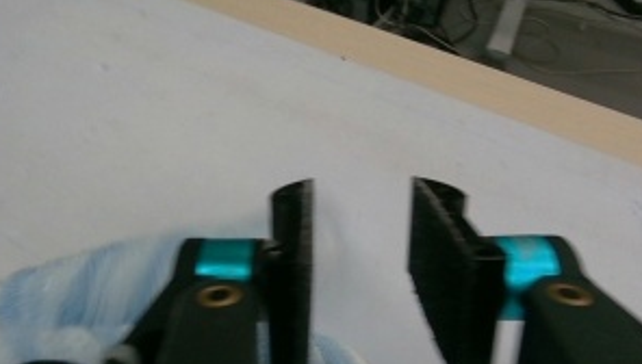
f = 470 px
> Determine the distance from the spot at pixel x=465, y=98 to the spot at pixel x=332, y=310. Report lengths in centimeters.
17.6 centimeters
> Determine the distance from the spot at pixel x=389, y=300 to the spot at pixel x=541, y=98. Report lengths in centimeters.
19.4 centimeters
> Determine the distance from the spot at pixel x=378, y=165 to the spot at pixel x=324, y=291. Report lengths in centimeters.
8.0 centimeters
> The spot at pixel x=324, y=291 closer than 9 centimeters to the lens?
Nope
